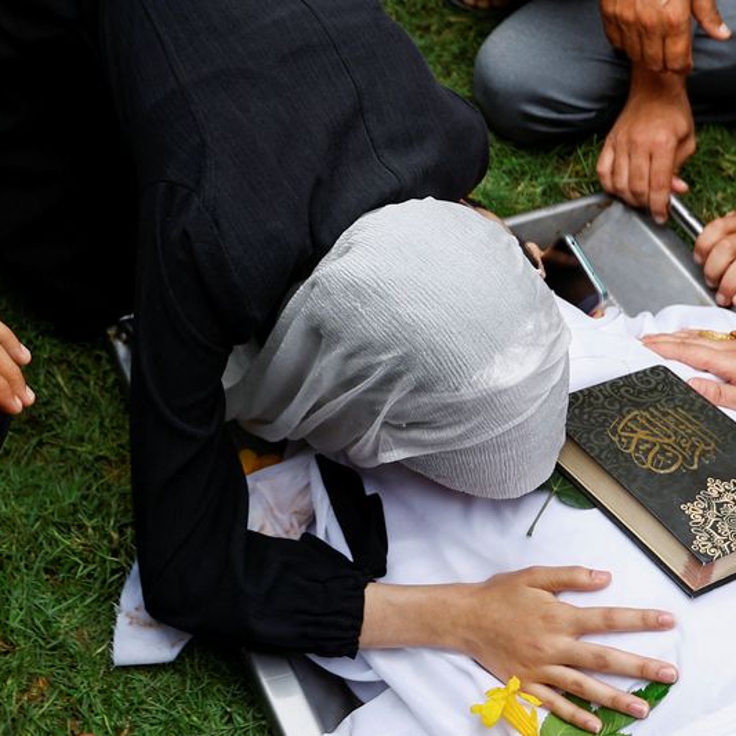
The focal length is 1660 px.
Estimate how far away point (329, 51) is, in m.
1.306
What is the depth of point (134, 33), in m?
1.315
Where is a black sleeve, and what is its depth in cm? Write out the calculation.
Location: (210, 471)
Opposite edges: (148, 189), (272, 645)
Size in the image = √((272 − 148)² + (645 − 189)²) = 473 px
Real size ≈ 36.6 cm
Depth = focal length × real size ÷ size in the image = 1660 × 36.6 ÷ 473 = 128.4 cm
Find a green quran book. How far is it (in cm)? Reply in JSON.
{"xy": [688, 479], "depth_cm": 131.3}
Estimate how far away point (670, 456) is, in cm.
132.8
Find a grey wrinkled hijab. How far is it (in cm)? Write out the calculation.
Location: (417, 354)
Opposite edges: (238, 351), (566, 368)
Size in the image = √((566 − 238)² + (368 − 351)²) = 328 px
Real size ≈ 24.2 cm
Depth = focal length × real size ÷ size in the image = 1660 × 24.2 ÷ 328 = 122.5 cm
